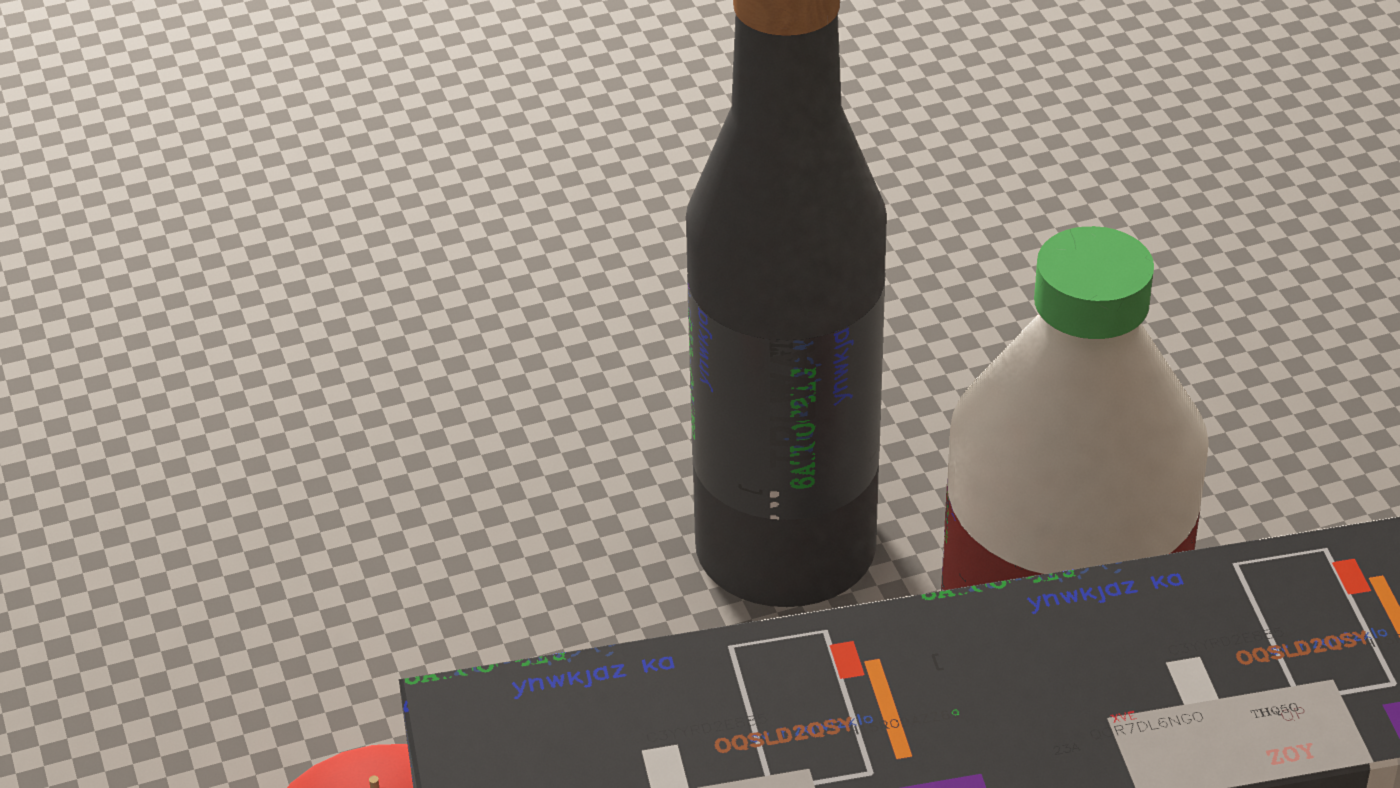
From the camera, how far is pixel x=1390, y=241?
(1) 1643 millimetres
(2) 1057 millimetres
(2)
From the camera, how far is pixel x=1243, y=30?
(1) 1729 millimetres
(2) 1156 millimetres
(2)
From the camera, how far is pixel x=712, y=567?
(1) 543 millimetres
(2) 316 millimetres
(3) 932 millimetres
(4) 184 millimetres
(3)
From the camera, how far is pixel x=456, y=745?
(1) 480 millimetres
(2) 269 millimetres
(1)
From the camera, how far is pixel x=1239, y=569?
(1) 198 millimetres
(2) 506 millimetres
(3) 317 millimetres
(2)
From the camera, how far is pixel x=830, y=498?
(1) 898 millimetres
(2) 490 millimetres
(1)
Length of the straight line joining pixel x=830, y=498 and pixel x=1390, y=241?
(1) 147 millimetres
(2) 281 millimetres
(2)
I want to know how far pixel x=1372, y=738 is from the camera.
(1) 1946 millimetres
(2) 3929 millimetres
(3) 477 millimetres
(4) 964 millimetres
(3)
